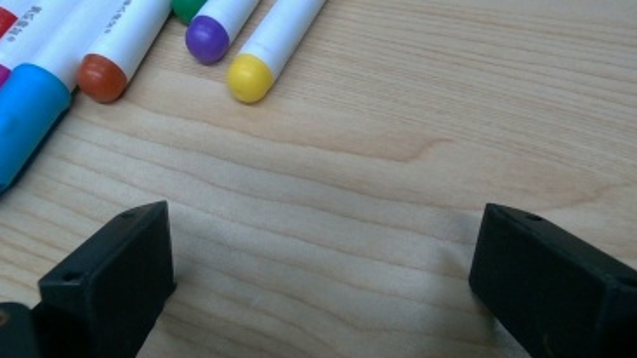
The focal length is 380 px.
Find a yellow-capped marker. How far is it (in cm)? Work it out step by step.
Pixel: (261, 61)
Opposite edges: (253, 32), (290, 55)
Apparent size = √((290 − 253)² + (55 − 32)²) = 44 px
Real size ≈ 1.4 cm
Distance = focal length × real size ÷ apparent size = 380 × 1.4 ÷ 44 = 12.1 cm
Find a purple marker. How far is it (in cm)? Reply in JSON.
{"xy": [219, 21], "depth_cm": 13.2}
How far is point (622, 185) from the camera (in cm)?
11.6
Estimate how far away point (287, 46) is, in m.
0.13
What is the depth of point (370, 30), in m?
0.15
